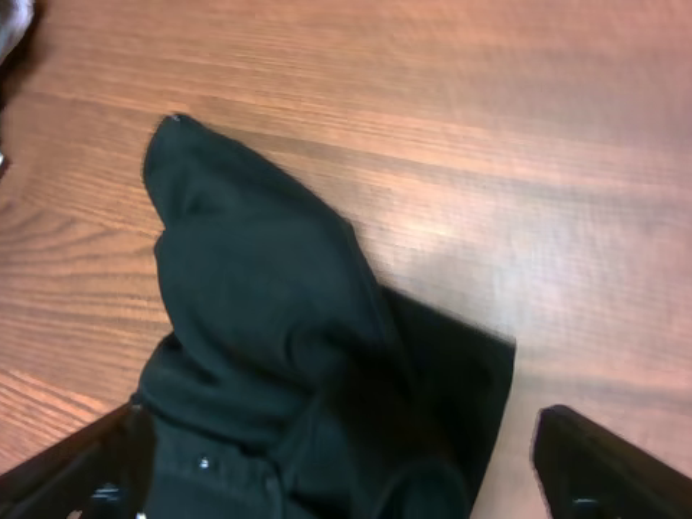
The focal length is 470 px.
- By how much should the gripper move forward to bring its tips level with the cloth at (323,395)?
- roughly 4.7 inches
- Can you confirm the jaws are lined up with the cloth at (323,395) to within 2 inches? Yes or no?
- no
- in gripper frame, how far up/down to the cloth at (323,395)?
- 3.7 inches down
